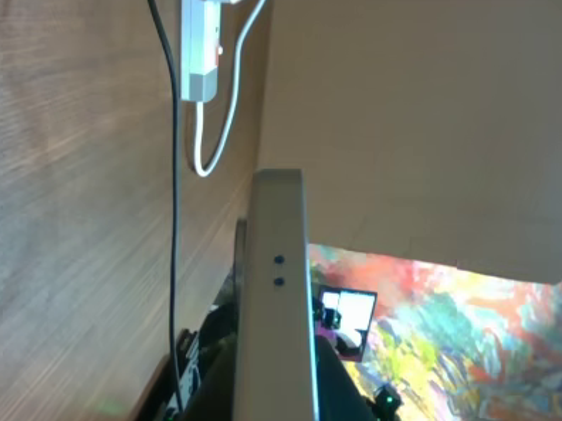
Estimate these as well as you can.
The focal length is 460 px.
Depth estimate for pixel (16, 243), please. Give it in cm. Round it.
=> 26 centimetres.
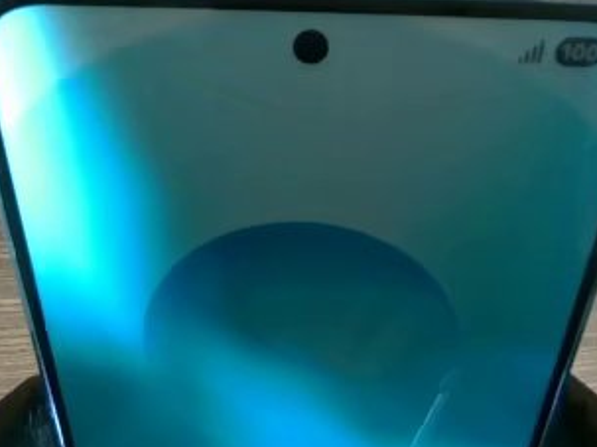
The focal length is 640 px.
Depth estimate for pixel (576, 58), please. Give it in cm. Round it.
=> 6 centimetres.
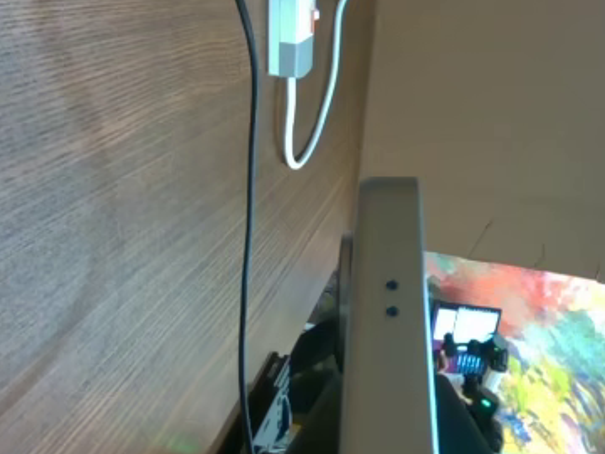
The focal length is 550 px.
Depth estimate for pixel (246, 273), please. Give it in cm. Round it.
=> 47 centimetres.
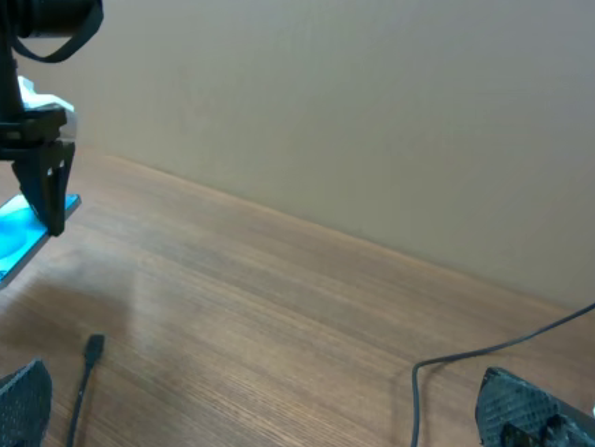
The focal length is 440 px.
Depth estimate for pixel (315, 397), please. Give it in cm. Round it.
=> 35 centimetres.
